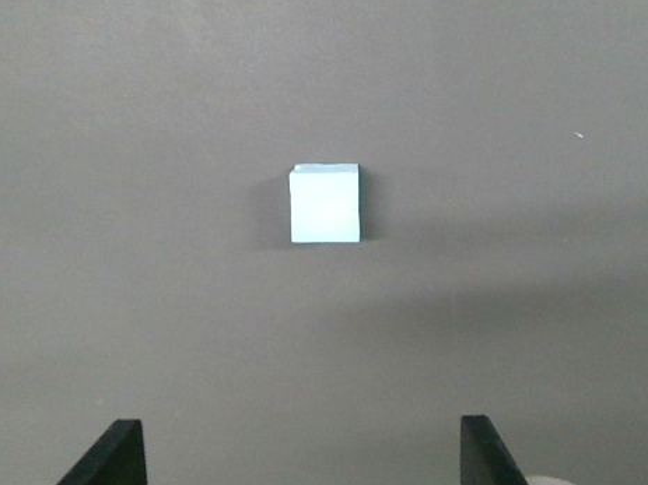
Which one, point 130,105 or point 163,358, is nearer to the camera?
point 130,105

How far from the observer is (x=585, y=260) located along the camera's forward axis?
51.1cm

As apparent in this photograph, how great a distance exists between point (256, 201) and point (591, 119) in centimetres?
31.4

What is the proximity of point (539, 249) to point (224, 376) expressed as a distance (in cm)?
33.8

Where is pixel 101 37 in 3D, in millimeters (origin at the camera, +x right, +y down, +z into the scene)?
(-197, -182, 485)

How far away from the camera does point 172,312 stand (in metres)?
0.544

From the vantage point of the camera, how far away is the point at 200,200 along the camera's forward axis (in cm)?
51.7

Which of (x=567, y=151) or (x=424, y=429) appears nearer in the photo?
(x=567, y=151)

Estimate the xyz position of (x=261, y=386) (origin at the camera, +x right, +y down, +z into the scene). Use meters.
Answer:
(-0.065, 0.149, 0.559)

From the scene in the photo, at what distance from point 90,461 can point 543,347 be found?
49.4 cm

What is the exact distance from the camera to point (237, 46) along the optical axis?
48.2 cm

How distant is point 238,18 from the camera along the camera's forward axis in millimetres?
476

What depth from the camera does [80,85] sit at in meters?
0.496

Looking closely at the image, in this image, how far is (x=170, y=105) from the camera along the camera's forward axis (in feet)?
1.631

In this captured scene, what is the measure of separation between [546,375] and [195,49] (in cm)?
46.1

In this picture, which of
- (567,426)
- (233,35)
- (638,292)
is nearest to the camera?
(233,35)

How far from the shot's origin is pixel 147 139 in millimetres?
505

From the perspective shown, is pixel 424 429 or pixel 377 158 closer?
pixel 377 158

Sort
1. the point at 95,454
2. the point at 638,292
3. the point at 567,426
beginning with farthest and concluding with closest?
the point at 567,426
the point at 638,292
the point at 95,454

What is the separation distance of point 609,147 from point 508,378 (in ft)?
0.798

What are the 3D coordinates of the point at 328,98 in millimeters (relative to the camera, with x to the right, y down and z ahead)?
(4, -130, 489)

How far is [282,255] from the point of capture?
1.724ft

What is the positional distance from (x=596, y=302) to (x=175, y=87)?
0.448 metres
